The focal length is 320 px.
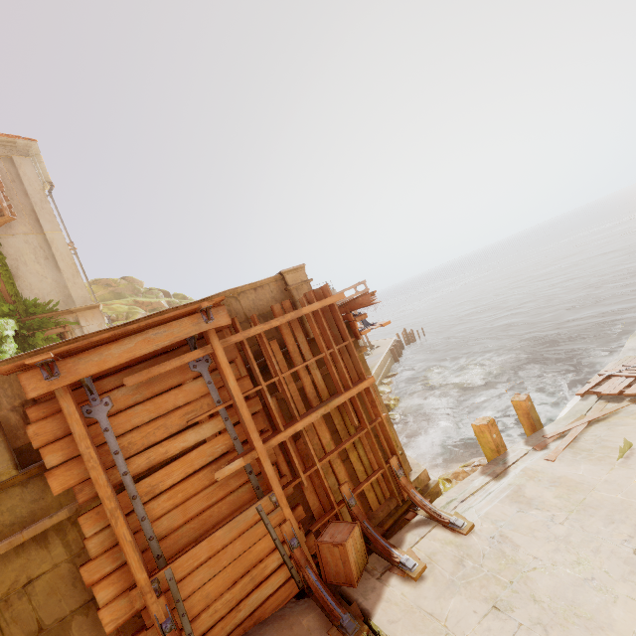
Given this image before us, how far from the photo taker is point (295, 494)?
576cm

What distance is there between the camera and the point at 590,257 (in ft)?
152

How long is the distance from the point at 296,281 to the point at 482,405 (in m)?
13.8

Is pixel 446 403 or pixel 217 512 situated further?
pixel 446 403

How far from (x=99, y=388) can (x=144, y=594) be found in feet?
8.97

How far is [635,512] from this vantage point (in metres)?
5.00

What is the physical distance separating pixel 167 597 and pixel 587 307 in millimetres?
31804

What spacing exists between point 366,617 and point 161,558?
115 inches

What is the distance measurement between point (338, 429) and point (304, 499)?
1.37 meters

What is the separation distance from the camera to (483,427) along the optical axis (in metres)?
7.75

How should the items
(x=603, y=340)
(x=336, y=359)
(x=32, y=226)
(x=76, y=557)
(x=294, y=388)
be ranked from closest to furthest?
(x=76, y=557)
(x=294, y=388)
(x=336, y=359)
(x=32, y=226)
(x=603, y=340)

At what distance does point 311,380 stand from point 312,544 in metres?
2.82

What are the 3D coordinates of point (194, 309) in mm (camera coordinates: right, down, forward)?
(-1909, -130, 4906)

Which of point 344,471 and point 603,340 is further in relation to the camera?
point 603,340

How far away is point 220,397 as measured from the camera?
528cm

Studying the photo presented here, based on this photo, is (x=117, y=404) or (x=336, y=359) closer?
(x=117, y=404)

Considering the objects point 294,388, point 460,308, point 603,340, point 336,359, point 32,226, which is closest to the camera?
point 294,388

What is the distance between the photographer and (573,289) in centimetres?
3247

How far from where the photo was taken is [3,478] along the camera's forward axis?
3982 mm

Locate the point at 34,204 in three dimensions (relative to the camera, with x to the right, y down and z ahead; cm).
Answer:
(-1326, -532, 1486)

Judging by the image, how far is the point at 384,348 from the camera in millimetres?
30219

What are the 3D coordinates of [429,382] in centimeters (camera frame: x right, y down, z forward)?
(746, 428, 2122)

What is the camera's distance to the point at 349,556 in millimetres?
4836
